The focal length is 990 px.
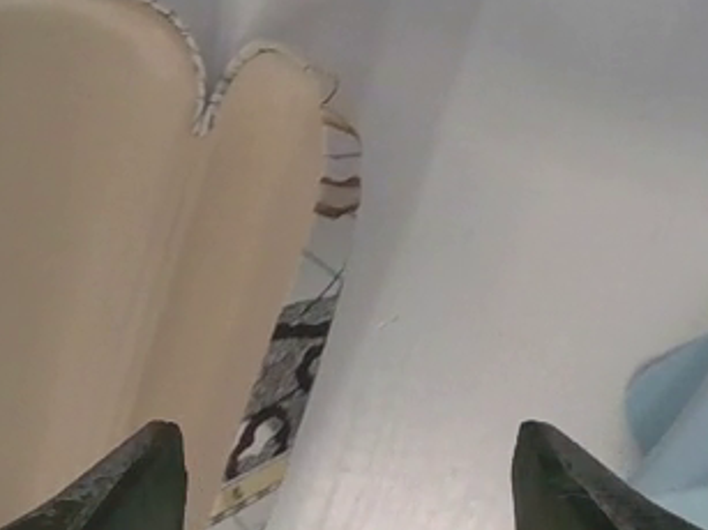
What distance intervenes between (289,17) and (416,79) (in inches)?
1.14

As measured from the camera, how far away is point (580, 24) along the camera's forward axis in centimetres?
19.7

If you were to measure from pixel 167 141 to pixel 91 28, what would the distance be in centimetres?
3.2

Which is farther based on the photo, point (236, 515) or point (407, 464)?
point (407, 464)

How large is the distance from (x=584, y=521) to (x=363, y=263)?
12.0cm

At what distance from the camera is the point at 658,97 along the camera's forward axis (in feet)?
0.647

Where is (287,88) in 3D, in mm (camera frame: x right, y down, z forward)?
(-12, -31, 177)

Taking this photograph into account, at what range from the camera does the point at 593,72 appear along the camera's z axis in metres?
0.198

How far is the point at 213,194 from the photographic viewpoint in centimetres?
20.4

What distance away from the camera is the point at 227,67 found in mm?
203

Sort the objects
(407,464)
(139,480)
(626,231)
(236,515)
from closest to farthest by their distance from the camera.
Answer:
(139,480) < (236,515) < (626,231) < (407,464)

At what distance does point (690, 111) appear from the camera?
197mm

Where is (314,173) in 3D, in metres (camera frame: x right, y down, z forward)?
(-0.006, -0.015, 0.162)

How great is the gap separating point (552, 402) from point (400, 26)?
0.086 m

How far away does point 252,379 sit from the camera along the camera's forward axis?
171mm

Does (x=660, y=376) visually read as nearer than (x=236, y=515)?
No

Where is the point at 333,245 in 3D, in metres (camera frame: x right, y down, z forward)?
(-0.003, -0.003, 0.164)

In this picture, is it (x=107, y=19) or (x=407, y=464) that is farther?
(x=407, y=464)

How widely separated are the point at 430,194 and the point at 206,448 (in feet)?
0.232

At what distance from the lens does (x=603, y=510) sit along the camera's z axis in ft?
0.343

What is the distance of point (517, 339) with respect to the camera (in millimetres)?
214

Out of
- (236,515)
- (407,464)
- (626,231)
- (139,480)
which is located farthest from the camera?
(407,464)

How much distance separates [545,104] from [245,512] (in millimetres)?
99
